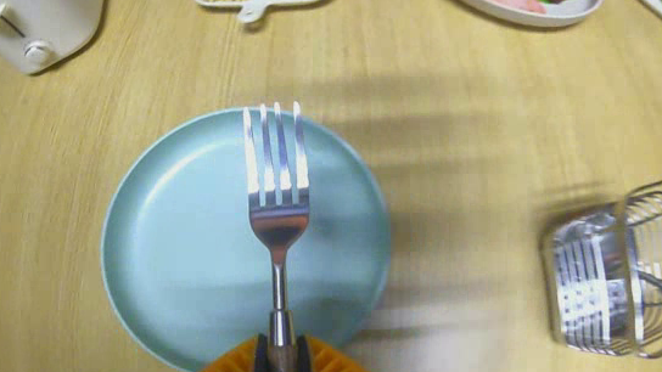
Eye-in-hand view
[request] Say the depth of the point at (x=140, y=67). (in meters) Answer in a sentence.
[reply] The point at (x=140, y=67) sits about 0.355 m away.
[request] Say the depth of the blue plate located at (x=177, y=261). (in meters) Answer in a sentence.
[reply] The blue plate located at (x=177, y=261) sits about 0.271 m away.
[request] Say the depth of the point at (x=364, y=58). (in meters) Answer in a sentence.
[reply] The point at (x=364, y=58) sits about 0.321 m away.
[request] Say the depth of the point at (x=411, y=153). (in meters) Answer in a sentence.
[reply] The point at (x=411, y=153) sits about 0.286 m away.
[request] Say the depth of the point at (x=111, y=46). (in meters) Answer in a sentence.
[reply] The point at (x=111, y=46) sits about 0.374 m away.
[request] Say the depth of the point at (x=16, y=22). (in meters) Answer in a sentence.
[reply] The point at (x=16, y=22) sits about 0.283 m away.
[request] Where along the depth axis is the point at (x=564, y=75), counting from the camera (meters)? Answer in a sentence.
[reply] That's 0.291 m.
